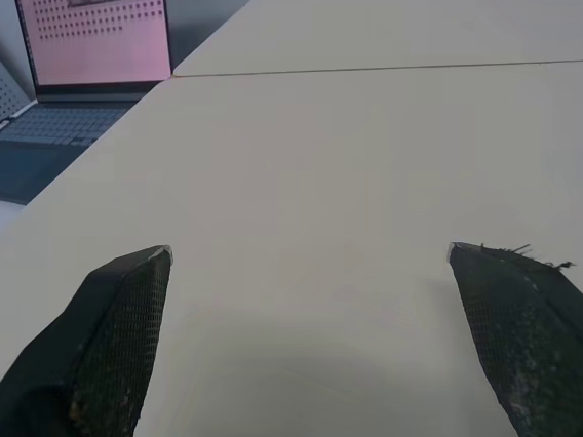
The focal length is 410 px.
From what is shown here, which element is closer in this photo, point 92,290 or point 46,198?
point 92,290

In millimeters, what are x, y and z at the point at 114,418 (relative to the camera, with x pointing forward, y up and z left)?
(65, -33, 29)

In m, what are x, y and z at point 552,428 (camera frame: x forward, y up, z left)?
(0.065, -0.033, -0.041)

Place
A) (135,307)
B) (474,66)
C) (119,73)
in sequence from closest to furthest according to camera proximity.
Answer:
(135,307) < (474,66) < (119,73)

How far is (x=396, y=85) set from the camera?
0.755 feet

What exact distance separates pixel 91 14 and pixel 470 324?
2.660ft

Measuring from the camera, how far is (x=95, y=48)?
710mm

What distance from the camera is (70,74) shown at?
0.751 m

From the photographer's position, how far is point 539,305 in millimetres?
69

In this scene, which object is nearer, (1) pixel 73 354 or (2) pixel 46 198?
(1) pixel 73 354

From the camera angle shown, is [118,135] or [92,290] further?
[118,135]

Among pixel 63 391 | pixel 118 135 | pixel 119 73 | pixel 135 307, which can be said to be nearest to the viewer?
pixel 63 391

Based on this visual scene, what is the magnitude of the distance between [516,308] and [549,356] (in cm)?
1.1

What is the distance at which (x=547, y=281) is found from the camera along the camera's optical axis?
72 mm

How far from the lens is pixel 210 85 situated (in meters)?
0.293

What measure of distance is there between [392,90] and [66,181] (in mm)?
196

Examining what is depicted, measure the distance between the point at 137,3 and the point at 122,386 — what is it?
73.4 centimetres

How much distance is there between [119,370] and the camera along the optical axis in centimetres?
6.8

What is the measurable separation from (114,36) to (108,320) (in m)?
0.759

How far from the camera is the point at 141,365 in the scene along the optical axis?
0.254 ft

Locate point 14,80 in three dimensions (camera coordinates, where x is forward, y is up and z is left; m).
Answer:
(0.992, 0.348, 0.695)

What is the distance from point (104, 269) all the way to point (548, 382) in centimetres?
8.0

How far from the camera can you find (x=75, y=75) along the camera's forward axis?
0.748 metres
